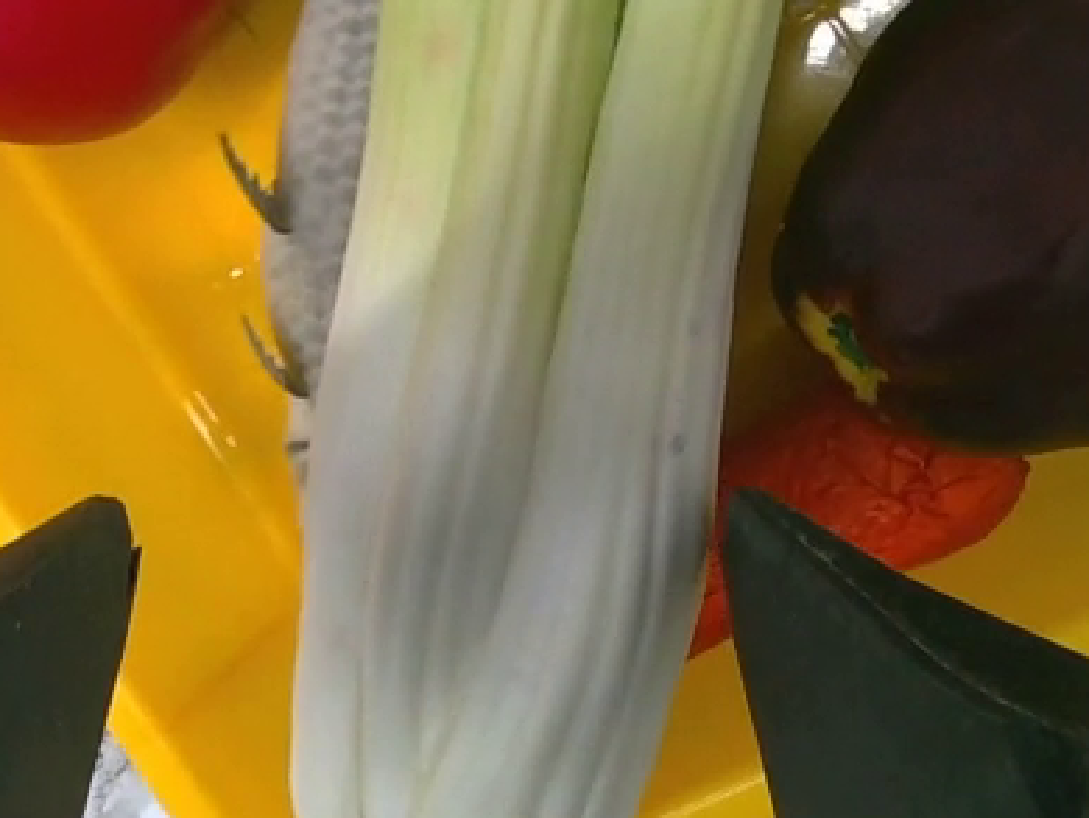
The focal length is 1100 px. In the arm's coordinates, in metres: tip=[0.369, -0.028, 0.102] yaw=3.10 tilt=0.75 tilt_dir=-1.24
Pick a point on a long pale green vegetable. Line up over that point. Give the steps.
Long pale green vegetable: at (526, 355)
Where the gripper would land: (423, 519)
Error right in the picture: about 0.013 m
Error up in the picture: about 0.023 m
Picture right, in the arm's axes = (cos(yaw), sin(yaw)) = (cos(3.10), sin(3.10)) = (-0.999, 0.042)
Picture up, in the arm's axes = (-sin(yaw), cos(yaw)) = (-0.042, -0.999)
Move = error right * picture right + error up * picture up = 0.013 * (-0.999, 0.042) + 0.023 * (-0.042, -0.999) = (-0.014, -0.022) m
New position = tip + move = (0.369, -0.028) + (-0.014, -0.022) = (0.355, -0.050) m
Distance to move = sqrt((-0.014)^2 + (-0.022)^2) = 0.026 m
Lined up to begin with (within 0.02 m)? 0.026 >= 0.02, so no
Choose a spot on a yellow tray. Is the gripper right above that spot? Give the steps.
Yellow tray: at (34, 300)
Where the gripper would land: (423, 519)
Error right in the picture: about -0.110 m
Error up in the picture: about 0.020 m
Picture right, in the arm's axes = (cos(yaw), sin(yaw)) = (cos(3.10), sin(3.10)) = (-0.999, 0.042)
Picture up, in the arm's axes = (-sin(yaw), cos(yaw)) = (-0.042, -0.999)
Move = error right * picture right + error up * picture up = -0.110 * (-0.999, 0.042) + 0.020 * (-0.042, -0.999) = (0.109, -0.025) m
New position = tip + move = (0.369, -0.028) + (0.109, -0.025) = (0.478, -0.053) m
Distance to move = sqrt(0.109^2 + (-0.025)^2) = 0.112 m
Lined up (within 0.02 m)? 0.112 >= 0.02, so no
